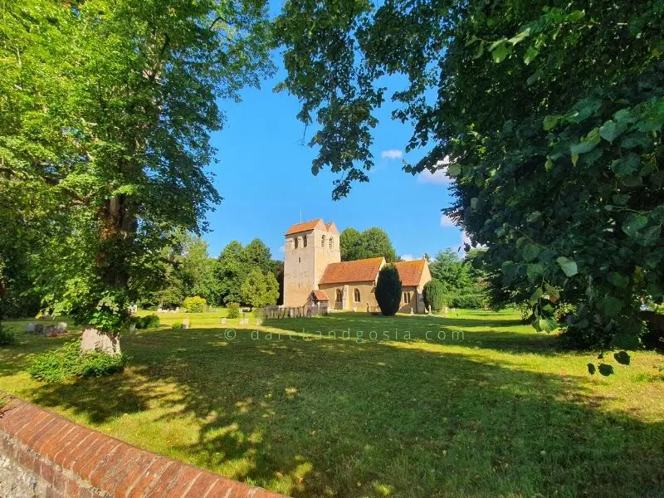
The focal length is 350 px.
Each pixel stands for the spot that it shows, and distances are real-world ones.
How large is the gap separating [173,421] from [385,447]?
11.4 ft

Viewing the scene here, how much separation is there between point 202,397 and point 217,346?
7.35 metres

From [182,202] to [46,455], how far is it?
22.1ft

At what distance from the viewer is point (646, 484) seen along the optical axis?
11.7 feet

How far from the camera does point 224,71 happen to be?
38.1 ft

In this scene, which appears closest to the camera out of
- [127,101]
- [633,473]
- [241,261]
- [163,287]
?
[633,473]

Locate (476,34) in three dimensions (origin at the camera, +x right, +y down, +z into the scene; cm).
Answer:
(148, -219, 359)

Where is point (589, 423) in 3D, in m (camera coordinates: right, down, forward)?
(3.88, 2.63, 5.29)

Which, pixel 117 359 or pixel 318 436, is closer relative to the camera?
pixel 318 436

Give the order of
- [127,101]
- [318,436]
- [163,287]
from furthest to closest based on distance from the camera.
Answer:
1. [163,287]
2. [127,101]
3. [318,436]

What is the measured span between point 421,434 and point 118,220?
346 inches

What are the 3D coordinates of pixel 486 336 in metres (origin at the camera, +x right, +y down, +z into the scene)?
(7.32, 4.14, 16.62)

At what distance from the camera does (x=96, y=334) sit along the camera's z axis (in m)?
9.18

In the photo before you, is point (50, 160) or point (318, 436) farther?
point (50, 160)

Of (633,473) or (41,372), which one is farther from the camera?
(41,372)

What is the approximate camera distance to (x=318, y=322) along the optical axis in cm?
2645

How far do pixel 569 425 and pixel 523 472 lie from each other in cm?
201

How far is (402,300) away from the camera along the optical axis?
4412cm

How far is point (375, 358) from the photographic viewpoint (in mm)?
11203

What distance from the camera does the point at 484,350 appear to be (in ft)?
40.7

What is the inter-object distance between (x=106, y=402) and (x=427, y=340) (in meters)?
12.3

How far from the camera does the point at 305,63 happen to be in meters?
3.96

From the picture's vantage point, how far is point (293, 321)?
90.2 feet
